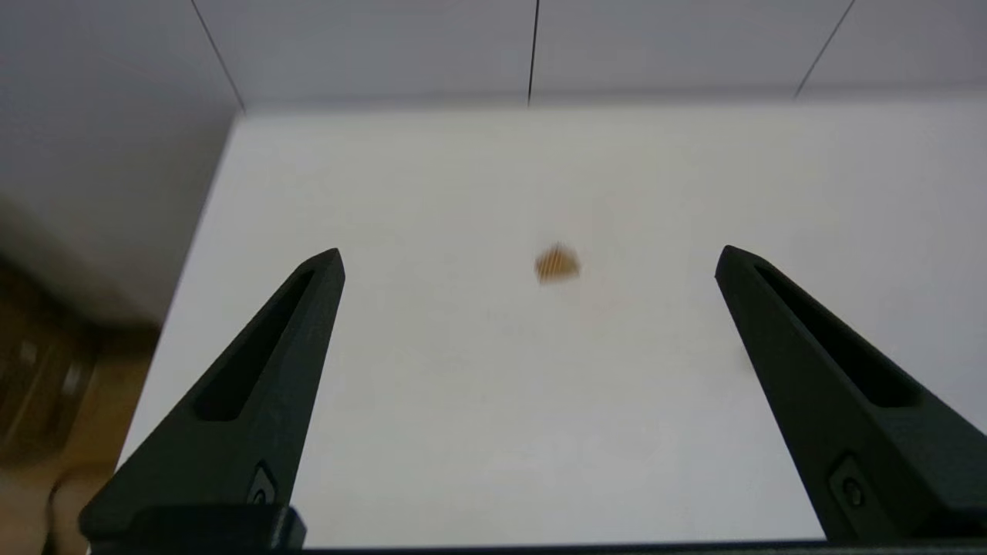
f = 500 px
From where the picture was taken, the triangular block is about 0.546 metres away.
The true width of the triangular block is 0.051 metres.
